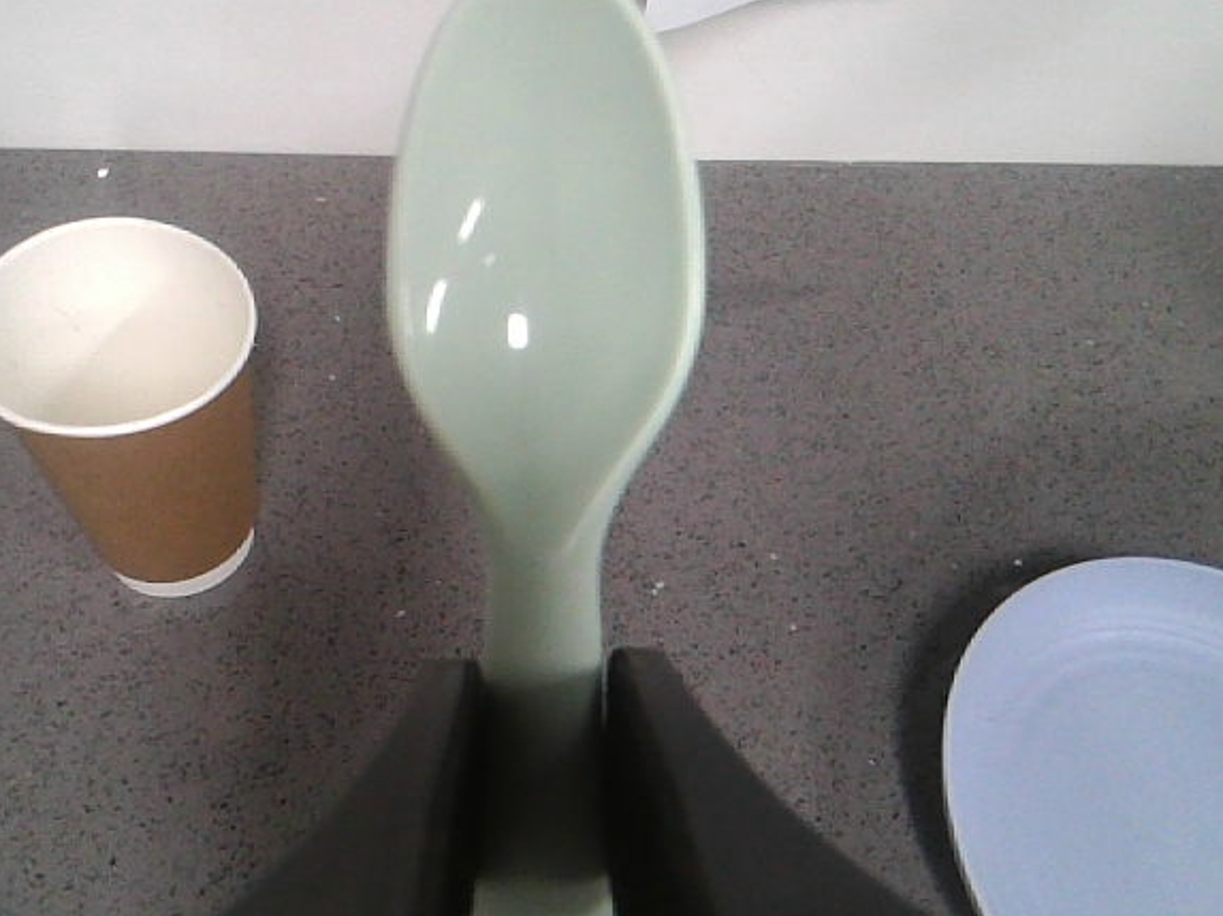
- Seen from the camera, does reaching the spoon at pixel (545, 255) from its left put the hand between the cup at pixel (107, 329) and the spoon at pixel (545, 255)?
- Yes
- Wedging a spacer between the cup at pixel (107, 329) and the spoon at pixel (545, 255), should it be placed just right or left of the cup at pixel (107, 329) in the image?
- Right
